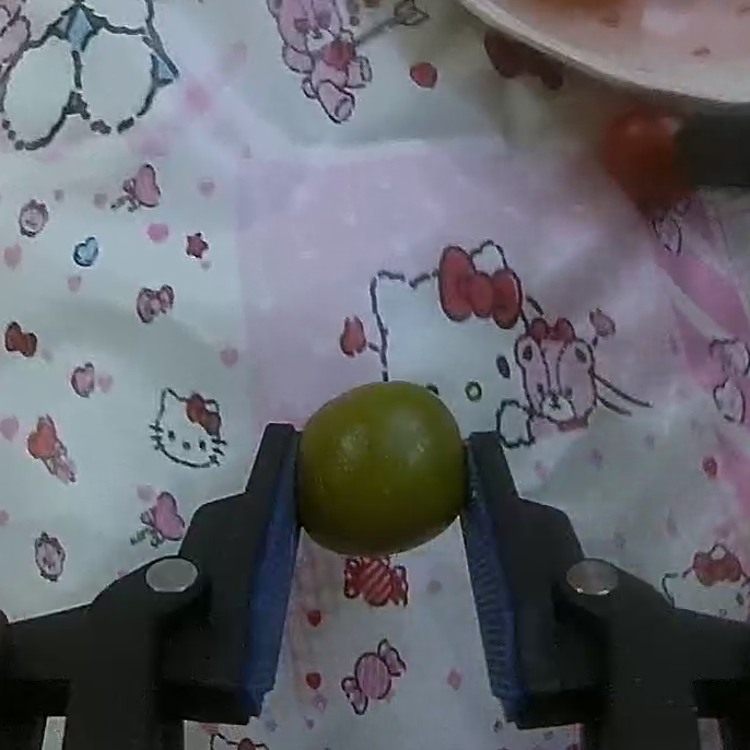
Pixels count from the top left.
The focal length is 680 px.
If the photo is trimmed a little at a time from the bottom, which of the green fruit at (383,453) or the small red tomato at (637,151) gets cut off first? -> the green fruit
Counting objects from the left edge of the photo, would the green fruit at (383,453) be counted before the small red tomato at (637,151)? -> yes
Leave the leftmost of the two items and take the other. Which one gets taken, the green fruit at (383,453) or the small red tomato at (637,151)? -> the small red tomato
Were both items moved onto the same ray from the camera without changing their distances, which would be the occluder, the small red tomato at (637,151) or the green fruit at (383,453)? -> the green fruit
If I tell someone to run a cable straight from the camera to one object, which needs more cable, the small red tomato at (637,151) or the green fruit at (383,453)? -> the small red tomato
